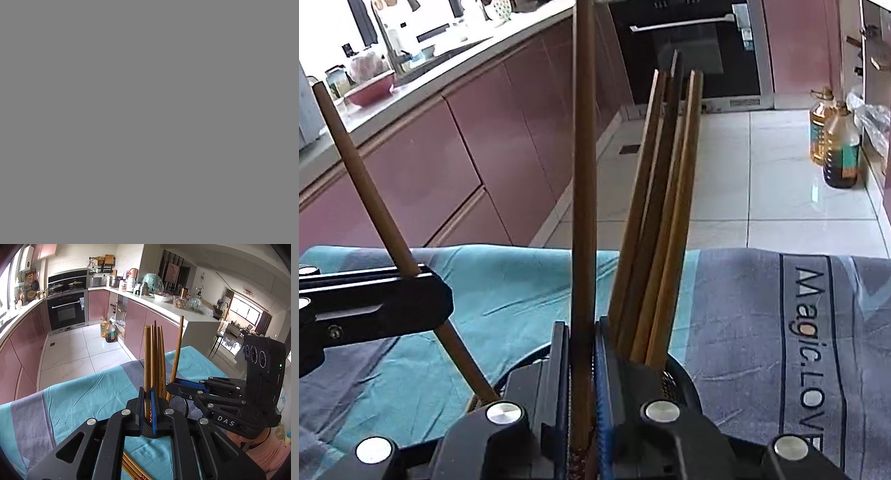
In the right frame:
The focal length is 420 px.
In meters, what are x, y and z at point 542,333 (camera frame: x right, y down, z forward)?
(-0.040, 0.072, 0.310)

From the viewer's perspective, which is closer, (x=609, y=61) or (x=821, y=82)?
(x=821, y=82)

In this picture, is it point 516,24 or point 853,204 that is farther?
point 516,24

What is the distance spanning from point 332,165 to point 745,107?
207.2 cm

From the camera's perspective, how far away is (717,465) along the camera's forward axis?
0.06m

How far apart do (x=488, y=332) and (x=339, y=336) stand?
23.2cm

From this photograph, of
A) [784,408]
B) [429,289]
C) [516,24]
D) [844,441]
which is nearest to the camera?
[429,289]

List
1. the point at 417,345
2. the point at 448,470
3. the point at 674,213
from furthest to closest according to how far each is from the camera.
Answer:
the point at 417,345, the point at 674,213, the point at 448,470

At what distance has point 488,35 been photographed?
5.419 feet

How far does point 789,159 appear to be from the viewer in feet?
5.59

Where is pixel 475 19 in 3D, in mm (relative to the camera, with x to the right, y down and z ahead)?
(-657, -1227, 2018)

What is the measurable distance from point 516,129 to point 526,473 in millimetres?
1467

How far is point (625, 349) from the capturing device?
0.489 feet

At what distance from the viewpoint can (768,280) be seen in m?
0.28

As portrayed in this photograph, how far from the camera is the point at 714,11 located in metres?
1.86

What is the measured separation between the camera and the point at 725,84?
6.951 ft

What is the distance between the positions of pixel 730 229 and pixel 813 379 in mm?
1302

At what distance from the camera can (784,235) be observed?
1357 mm

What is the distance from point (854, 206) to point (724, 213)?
0.52 m

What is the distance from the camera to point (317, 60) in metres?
1.27

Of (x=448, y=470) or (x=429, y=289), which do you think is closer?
(x=448, y=470)

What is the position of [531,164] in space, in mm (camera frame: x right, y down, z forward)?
(-236, -285, 1540)

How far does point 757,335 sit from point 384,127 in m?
0.95
